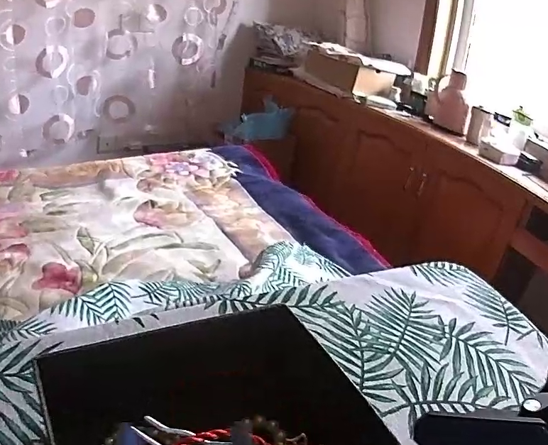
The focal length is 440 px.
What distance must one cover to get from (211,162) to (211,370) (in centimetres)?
120.8

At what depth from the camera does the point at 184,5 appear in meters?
1.824

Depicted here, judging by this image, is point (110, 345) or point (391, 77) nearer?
point (110, 345)

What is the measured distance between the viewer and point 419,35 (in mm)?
1811

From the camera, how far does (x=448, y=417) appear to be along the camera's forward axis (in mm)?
142

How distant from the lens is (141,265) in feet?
2.649

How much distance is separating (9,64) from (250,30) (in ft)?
3.782

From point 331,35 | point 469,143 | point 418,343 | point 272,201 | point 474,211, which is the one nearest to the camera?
point 418,343

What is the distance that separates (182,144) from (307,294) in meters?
1.893

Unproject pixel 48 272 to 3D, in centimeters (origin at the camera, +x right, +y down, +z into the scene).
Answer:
(-41.3, 8.0, 72.8)

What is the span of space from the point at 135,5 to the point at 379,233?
4.585ft

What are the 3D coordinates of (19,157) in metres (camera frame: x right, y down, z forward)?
(-1.097, -0.345, 1.702)

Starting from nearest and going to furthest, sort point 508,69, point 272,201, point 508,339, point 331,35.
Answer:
point 508,339, point 272,201, point 508,69, point 331,35

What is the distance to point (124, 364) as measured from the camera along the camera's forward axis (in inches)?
6.86

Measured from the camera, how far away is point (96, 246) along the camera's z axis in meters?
0.845

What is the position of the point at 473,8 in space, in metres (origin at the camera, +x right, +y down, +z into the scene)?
(0.935, -1.011, 1.677)

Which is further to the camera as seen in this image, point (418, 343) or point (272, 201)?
point (272, 201)

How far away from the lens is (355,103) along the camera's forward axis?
165.3 cm

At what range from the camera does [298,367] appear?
0.674 feet

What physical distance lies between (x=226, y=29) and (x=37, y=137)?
40.06 inches

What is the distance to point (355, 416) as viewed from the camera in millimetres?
175

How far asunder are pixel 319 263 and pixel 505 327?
56.9 centimetres

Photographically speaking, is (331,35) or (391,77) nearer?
(391,77)
